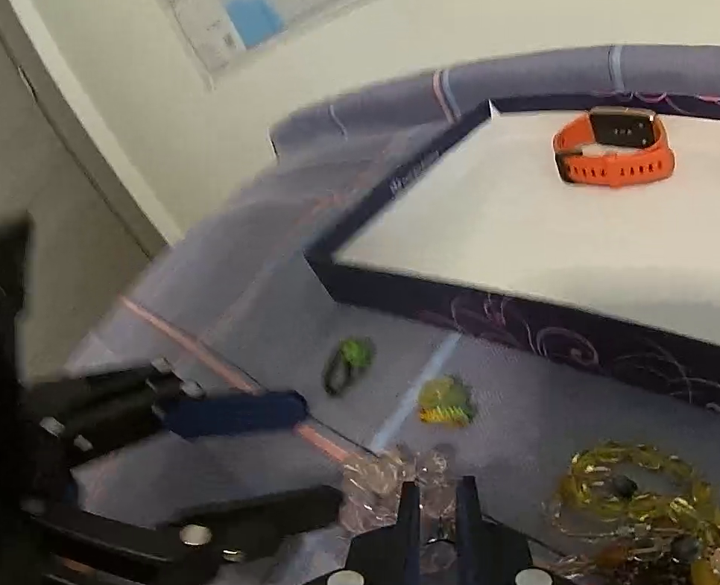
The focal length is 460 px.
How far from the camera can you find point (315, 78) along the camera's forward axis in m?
0.549

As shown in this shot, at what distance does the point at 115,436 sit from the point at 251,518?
78 mm

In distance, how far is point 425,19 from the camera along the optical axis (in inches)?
15.26

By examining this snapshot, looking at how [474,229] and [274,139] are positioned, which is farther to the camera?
[274,139]

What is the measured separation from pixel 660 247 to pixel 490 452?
4.51 inches

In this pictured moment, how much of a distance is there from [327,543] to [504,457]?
0.219 ft

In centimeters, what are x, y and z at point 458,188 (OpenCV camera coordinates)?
(5.8, -6.6, 27.4)

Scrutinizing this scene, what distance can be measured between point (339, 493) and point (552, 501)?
6.6 centimetres

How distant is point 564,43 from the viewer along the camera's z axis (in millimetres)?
313

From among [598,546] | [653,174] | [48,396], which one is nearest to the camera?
[598,546]

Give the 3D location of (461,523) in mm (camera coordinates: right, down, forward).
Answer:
(22, 51, 91)

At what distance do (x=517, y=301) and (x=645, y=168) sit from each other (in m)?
0.123

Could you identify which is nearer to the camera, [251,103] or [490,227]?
[490,227]

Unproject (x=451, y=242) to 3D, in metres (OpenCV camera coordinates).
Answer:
(0.046, -0.026, 0.233)

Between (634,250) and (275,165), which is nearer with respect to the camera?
(634,250)

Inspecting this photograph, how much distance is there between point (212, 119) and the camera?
31.19 inches

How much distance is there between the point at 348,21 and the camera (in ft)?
1.471

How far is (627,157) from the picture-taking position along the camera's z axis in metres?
0.192

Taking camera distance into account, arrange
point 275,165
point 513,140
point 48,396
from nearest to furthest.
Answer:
point 48,396
point 513,140
point 275,165

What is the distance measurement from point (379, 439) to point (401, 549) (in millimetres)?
79

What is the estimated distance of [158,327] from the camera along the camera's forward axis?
0.356m

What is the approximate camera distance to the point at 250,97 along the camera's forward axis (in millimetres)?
670

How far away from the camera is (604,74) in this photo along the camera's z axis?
0.286 meters
